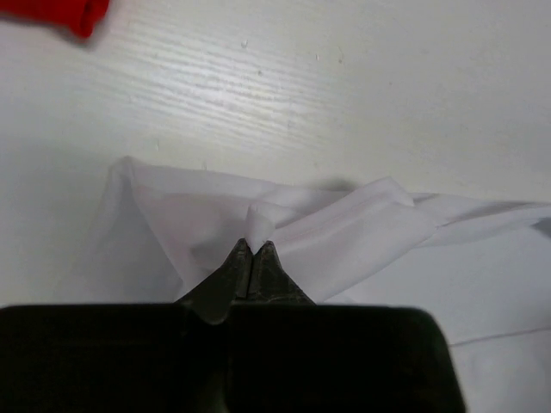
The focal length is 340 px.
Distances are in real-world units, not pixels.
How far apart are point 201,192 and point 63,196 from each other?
0.083 m

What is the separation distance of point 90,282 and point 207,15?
18.4 centimetres

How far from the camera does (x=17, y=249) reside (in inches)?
7.96

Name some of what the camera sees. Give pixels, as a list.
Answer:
- red t-shirt (52, 13)

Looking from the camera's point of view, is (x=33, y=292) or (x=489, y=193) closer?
(x=33, y=292)

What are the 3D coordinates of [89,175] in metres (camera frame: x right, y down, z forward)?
(-0.109, -0.021, 0.205)

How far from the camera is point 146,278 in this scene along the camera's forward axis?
0.745 feet

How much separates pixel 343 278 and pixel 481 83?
0.195 metres

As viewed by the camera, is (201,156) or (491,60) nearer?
(201,156)

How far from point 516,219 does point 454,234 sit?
2.67 inches

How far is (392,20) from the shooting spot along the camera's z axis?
238mm

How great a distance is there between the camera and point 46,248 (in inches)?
8.12

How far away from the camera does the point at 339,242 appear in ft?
0.749

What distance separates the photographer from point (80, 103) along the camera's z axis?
0.642ft

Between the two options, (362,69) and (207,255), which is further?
(362,69)

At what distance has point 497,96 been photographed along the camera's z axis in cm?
27.6

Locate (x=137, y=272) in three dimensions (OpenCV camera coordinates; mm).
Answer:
(-88, 42, 225)

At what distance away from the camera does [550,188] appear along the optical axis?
31.4 cm
